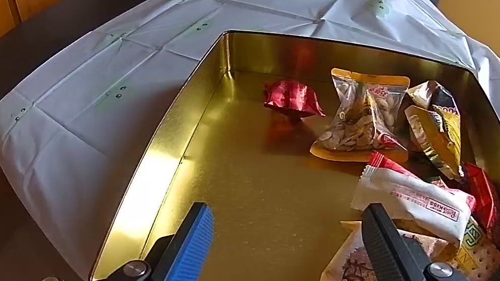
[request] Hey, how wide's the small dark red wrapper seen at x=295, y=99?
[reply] about 4.7 centimetres
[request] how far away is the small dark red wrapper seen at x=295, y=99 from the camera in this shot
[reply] about 27.5 centimetres
